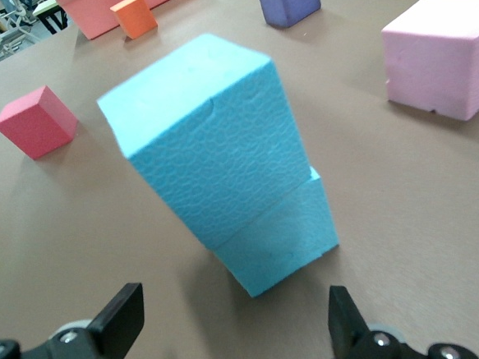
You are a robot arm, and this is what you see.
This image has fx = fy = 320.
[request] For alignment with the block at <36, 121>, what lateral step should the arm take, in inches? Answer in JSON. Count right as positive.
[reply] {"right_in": -10.4}
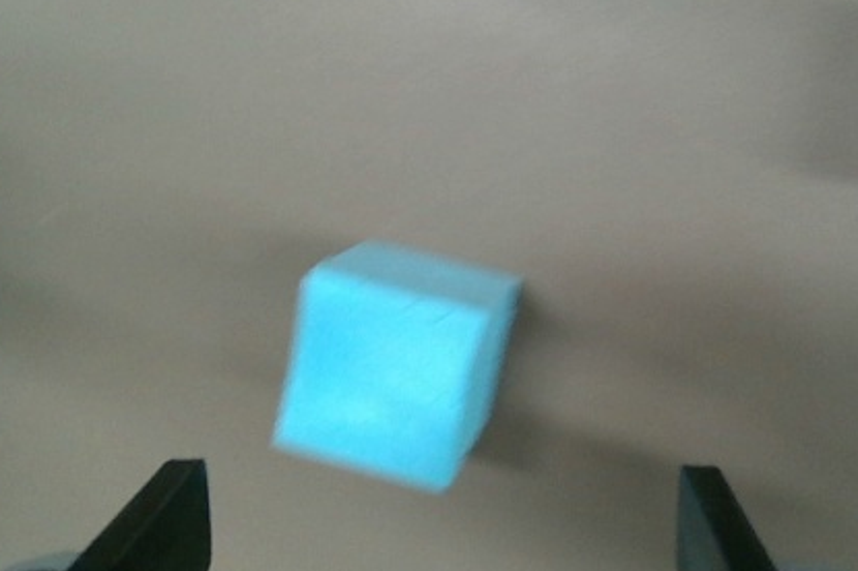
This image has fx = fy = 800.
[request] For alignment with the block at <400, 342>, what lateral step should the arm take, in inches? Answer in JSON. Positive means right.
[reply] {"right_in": -0.8}
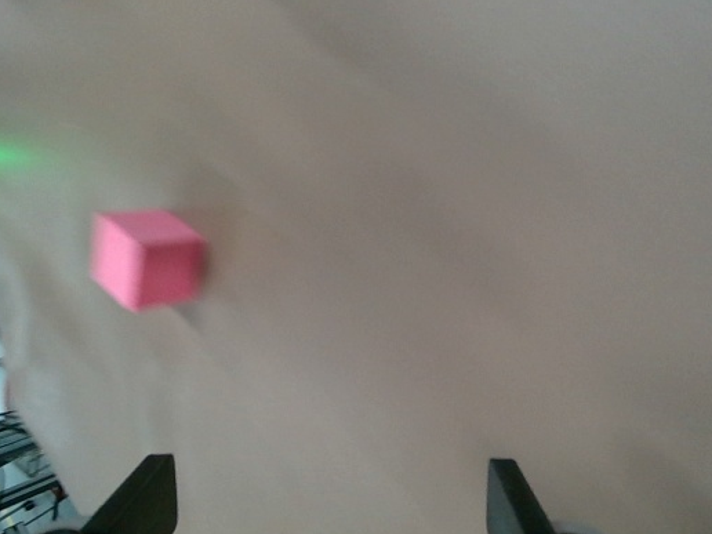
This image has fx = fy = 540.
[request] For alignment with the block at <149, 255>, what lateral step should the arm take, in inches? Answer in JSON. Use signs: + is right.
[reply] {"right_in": -5.9}
